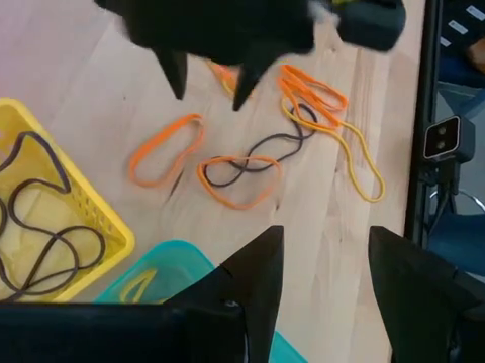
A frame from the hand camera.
Estimate the sideways and vertical offset of the teal basket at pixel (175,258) from the gripper's line of sight. (in inches) Answer: left 3in, down 3in
Where along the depth axis is the teal basket, counting from the camera in inches? Answer: 9in
